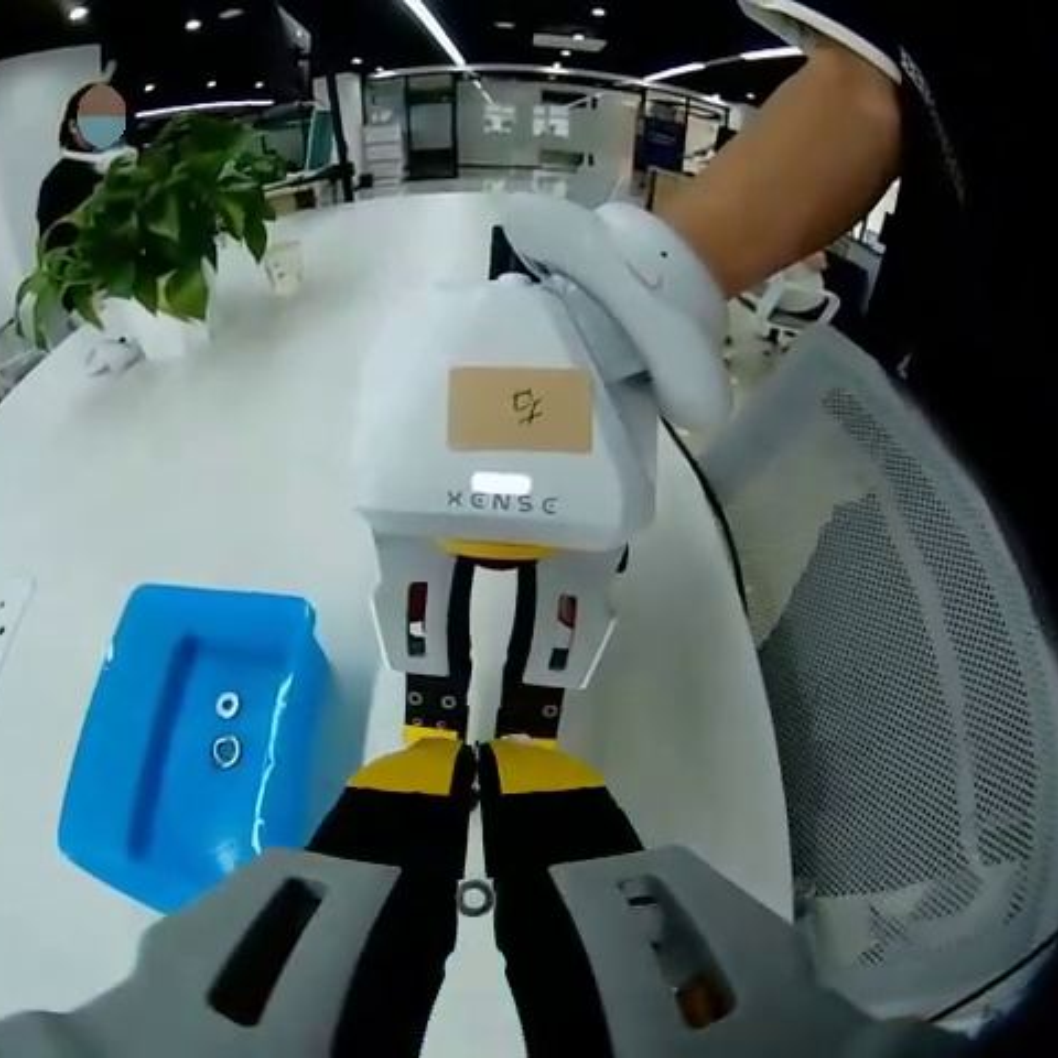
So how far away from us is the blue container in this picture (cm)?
19.8
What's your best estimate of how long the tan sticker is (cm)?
2.6
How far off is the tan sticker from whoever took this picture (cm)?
8.2
